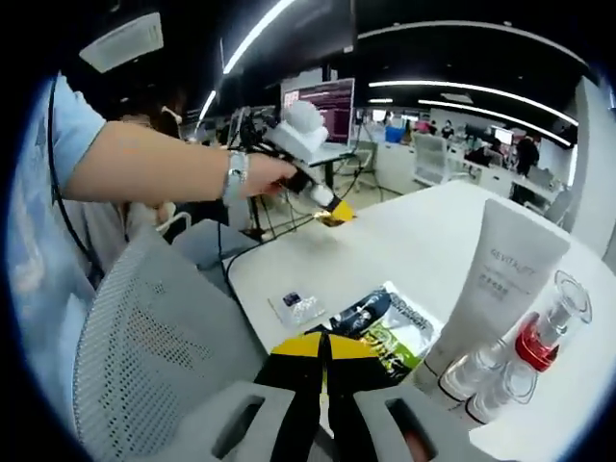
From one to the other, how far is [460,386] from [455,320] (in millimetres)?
51

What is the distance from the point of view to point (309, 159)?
0.832ft

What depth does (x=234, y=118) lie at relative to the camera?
1134 millimetres

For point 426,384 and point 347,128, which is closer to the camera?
point 426,384

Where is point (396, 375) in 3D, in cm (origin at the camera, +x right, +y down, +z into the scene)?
(7.9, 14.2, 16.8)

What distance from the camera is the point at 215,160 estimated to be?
19.5 cm

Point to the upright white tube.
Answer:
(500, 289)

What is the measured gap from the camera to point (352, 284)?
0.299m

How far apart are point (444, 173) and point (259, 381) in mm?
2093

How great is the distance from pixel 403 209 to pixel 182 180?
0.527m

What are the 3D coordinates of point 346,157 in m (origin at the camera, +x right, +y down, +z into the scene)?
(0.077, -0.254, 0.583)

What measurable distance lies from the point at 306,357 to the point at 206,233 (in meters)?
0.687

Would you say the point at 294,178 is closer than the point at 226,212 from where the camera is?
Yes

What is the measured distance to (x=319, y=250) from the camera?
378 millimetres

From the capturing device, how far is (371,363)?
71 millimetres

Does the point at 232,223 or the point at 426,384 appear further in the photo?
the point at 232,223

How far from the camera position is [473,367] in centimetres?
7.4

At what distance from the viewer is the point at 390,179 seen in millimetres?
2798
